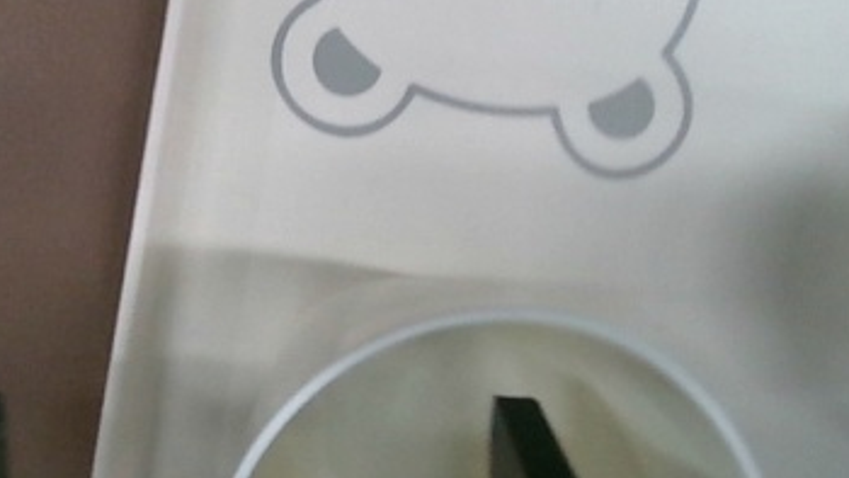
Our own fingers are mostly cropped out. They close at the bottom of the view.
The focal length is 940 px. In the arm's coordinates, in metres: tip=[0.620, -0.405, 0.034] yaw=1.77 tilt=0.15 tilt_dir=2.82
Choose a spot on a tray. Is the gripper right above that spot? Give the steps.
Tray: pixel (602, 1)
Going straight down, the gripper lands at: (247, 458)
Gap right in the picture ~ 0.080 m
Gap up in the picture ~ 0.085 m
Picture right, in the arm's axes = (cos(yaw), sin(yaw)) = (cos(1.77), sin(1.77)) = (-0.198, 0.980)
Picture up, in the arm's axes = (-sin(yaw), cos(yaw)) = (-0.980, -0.198)
Move = gap right * picture right + gap up * picture up = 0.080 * (-0.198, 0.980) + 0.085 * (-0.980, -0.198) = (-0.099, 0.062) m
Target = tip + move = (0.620, -0.405) + (-0.099, 0.062) = (0.521, -0.343) m
Distance to move = sqrt((-0.099)**2 + 0.062**2) = 0.117 m
Lined up (within 0.02 m)? 0.117 >= 0.02, so no
